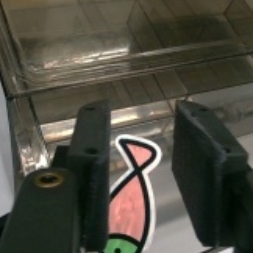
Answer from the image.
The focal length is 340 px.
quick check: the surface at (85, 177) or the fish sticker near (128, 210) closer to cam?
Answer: surface at (85, 177)
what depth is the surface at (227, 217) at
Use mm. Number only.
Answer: 78
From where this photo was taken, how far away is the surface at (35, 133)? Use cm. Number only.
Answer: 11.7
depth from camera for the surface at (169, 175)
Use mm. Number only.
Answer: 234
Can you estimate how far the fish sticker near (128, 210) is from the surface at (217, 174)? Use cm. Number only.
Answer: 6.3
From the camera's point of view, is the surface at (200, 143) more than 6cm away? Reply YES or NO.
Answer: YES
